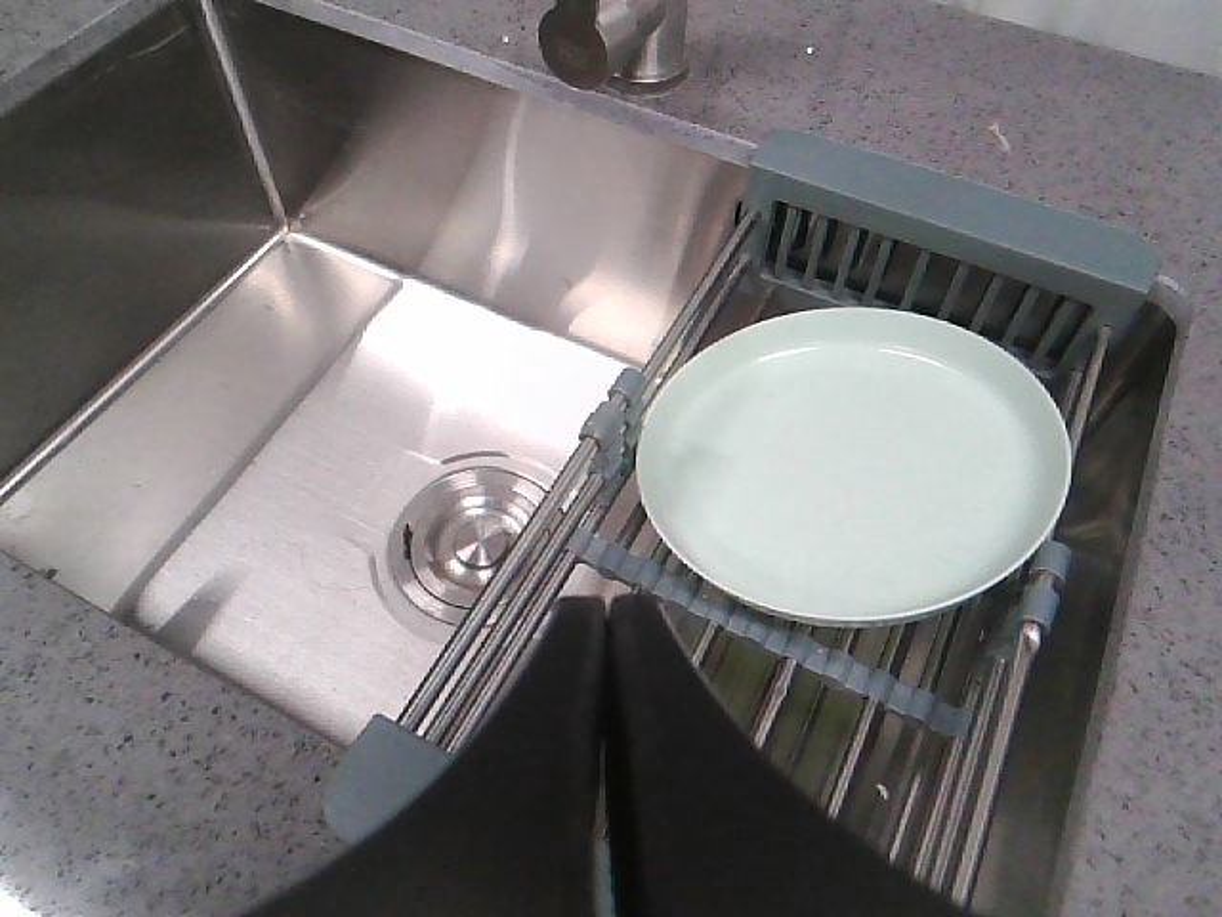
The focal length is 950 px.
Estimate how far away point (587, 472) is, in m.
0.408
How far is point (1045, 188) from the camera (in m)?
0.465
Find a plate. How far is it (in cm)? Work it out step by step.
Position in the image: (854, 465)
Edge pixels: (636, 466), (1070, 466)
Apparent span = 1070 − 636 = 434 px
True span ≈ 17.9 cm
Depth = focal length × true span ÷ apparent span = 950 × 17.9 ÷ 434 = 39.2 cm
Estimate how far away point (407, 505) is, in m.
0.602
